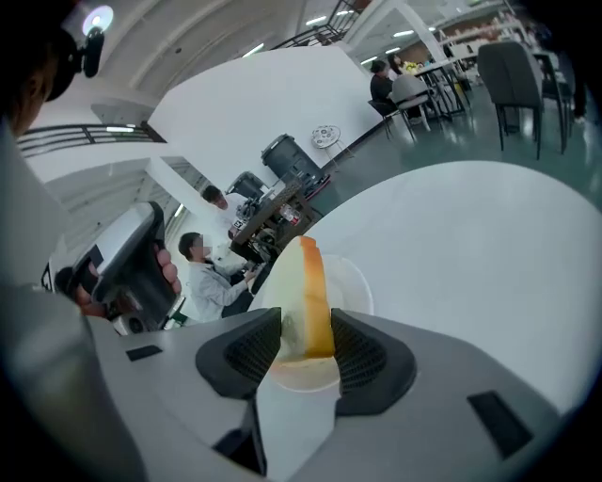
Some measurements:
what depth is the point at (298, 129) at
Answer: Maybe 89.5 in.
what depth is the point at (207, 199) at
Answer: Maybe 51.4 in.
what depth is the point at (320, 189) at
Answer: Maybe 86.5 in.
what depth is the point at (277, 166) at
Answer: Maybe 77.2 in.
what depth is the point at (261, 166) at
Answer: Maybe 97.9 in.
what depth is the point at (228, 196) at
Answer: Maybe 60.5 in.
